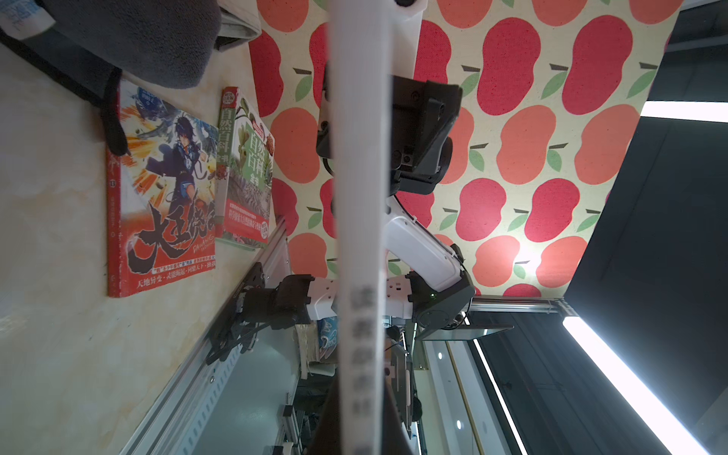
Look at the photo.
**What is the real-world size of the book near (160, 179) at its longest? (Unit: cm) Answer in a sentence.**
It comes to about 20.3 cm.

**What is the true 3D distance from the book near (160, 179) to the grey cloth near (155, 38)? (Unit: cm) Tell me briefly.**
Around 15.1 cm, point to point.

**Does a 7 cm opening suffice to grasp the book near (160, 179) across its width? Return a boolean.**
False

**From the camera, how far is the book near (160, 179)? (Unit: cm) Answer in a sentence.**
The camera is 29.6 cm from the book near (160, 179).

